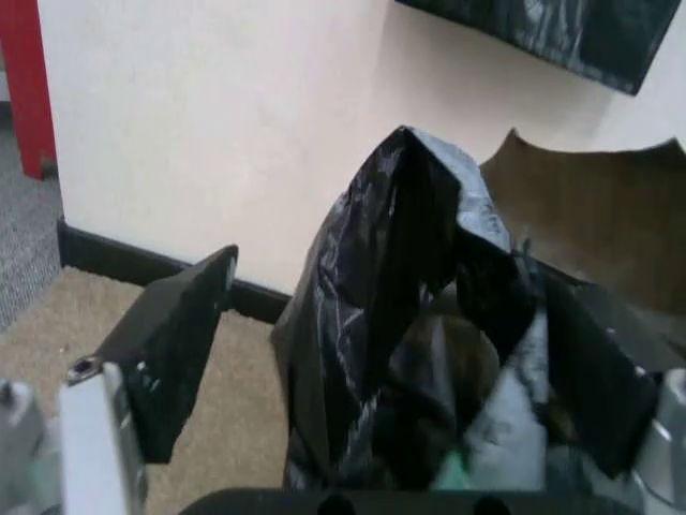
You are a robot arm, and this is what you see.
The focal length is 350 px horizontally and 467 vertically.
From the lens, the surface at (256,255) is about 52.9 cm away.
From the lens, the surface at (32,282) is about 50.4 cm away.
From the lens, the surface at (328,146) is about 46.1 cm away.
From the lens, the surface at (415,33) is about 40.4 cm away.
From the lens, the surface at (31,78) is about 57.7 cm away.
From the lens, the surface at (372,53) is about 41.4 cm away.
